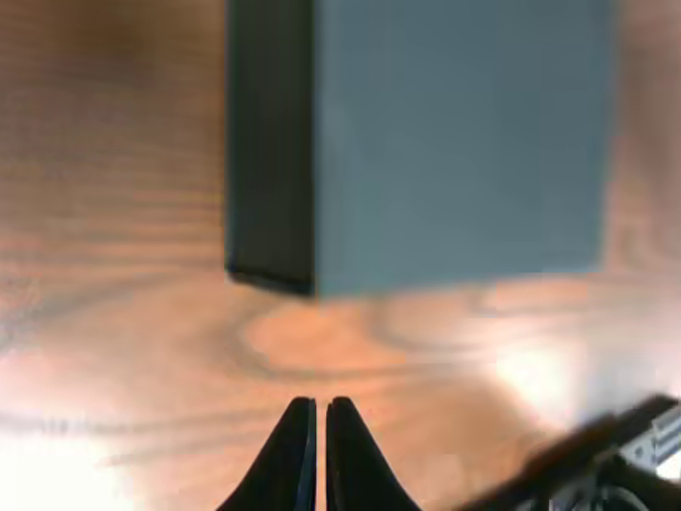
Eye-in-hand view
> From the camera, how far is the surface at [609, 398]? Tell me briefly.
Estimated at 49.1 cm.
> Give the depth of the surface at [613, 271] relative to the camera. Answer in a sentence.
It's about 47.6 cm away.
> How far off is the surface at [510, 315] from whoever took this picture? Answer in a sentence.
I'd estimate 37.4 cm.
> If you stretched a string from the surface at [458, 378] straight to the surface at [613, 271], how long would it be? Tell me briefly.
About 24.5 cm, straight-line.
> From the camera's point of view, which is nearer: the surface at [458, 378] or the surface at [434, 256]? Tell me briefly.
Going with the surface at [434, 256].
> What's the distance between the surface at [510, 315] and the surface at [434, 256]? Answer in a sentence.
The distance is about 21.2 cm.
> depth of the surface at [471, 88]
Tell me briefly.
About 19.6 cm.
